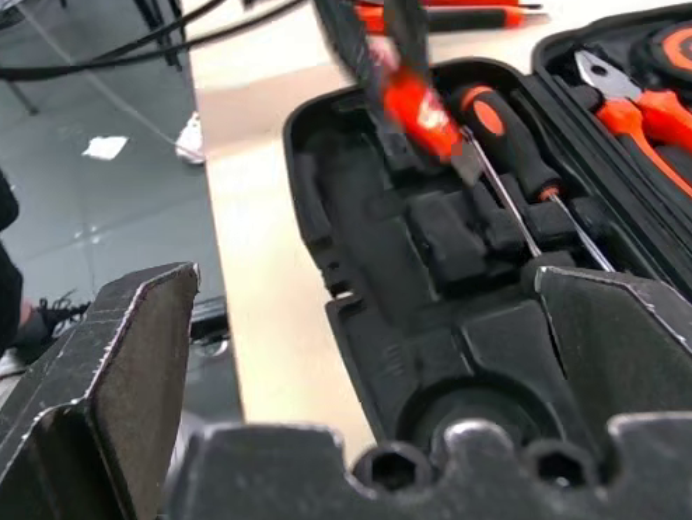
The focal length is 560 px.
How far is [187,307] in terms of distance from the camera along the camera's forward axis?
96 millimetres

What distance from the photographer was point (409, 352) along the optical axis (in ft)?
0.725

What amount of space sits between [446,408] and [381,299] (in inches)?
2.53

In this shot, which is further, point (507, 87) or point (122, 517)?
point (507, 87)

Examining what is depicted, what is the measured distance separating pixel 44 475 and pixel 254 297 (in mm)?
213

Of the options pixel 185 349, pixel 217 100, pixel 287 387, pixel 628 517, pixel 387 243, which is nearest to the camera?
pixel 628 517

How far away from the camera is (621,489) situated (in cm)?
4.7

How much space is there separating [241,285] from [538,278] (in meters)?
0.193

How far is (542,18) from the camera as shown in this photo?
0.396 metres

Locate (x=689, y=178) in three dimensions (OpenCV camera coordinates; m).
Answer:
(0.164, -0.039, 0.268)

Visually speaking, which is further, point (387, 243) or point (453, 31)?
point (453, 31)

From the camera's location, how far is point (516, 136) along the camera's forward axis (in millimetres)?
288

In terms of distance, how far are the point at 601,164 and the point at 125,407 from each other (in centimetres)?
26.0

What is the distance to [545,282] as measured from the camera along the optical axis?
0.101m

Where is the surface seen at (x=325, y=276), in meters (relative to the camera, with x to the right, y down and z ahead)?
(-0.009, 0.007, 0.239)

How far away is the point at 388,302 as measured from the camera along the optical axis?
10.07 inches

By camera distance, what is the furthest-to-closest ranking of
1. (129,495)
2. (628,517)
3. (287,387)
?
(287,387) → (129,495) → (628,517)

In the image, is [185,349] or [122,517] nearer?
[122,517]

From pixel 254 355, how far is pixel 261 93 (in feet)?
0.659

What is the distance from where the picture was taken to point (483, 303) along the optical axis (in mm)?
246

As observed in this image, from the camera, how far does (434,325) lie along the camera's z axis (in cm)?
24.0

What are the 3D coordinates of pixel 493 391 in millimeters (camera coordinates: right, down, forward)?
(56, 50, 212)

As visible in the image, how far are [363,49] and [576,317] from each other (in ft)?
0.626
